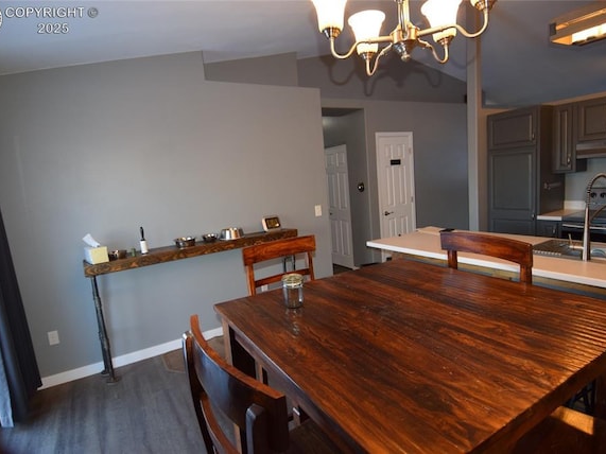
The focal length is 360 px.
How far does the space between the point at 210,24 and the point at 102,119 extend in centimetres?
115

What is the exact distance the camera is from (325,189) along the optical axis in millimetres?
4069

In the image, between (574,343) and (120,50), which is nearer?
(574,343)

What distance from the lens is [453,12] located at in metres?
1.77

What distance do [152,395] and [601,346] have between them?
2668mm

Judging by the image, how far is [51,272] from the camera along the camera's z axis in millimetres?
2810

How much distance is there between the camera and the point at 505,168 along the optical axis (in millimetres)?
3961

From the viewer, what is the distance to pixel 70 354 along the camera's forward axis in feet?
9.56

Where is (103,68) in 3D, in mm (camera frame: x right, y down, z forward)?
(-1607, -1278, 2909)

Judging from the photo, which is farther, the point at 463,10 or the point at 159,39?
the point at 463,10

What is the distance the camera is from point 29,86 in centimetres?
267

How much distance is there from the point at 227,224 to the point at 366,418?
2.88 metres

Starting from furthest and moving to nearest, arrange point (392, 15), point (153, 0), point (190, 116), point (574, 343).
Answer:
point (392, 15)
point (190, 116)
point (153, 0)
point (574, 343)

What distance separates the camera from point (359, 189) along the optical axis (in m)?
5.33

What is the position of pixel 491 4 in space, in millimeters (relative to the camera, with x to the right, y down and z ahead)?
(852, -1003, 1622)

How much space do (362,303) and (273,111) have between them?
107 inches

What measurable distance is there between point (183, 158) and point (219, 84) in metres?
0.79

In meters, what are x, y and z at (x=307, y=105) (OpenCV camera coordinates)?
(0.05, -1.31, 3.90)

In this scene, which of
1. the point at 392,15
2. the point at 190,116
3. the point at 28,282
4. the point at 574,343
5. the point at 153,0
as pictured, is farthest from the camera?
the point at 392,15

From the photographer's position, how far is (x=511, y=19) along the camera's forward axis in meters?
3.78

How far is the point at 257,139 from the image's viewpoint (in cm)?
363

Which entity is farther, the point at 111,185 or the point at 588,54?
the point at 588,54

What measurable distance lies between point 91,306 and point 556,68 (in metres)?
5.90
